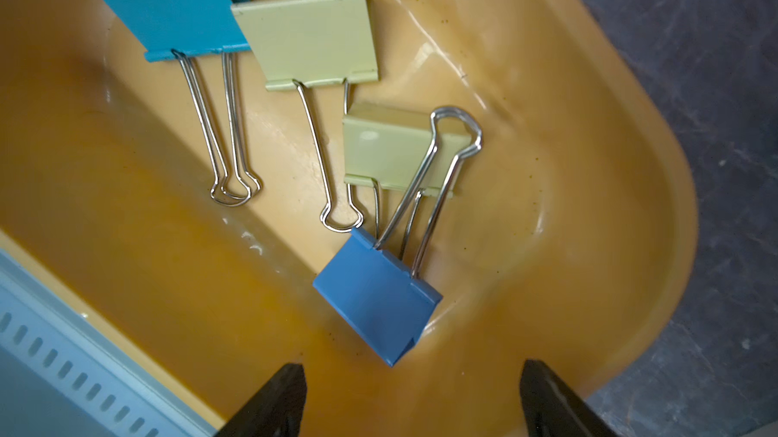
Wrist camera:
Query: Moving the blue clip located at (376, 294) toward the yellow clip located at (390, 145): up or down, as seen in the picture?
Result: up
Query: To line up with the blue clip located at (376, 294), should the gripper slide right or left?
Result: left
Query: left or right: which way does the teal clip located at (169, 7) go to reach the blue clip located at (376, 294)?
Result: right
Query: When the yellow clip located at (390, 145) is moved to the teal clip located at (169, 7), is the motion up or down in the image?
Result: up
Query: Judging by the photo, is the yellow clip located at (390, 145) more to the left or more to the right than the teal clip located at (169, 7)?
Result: right
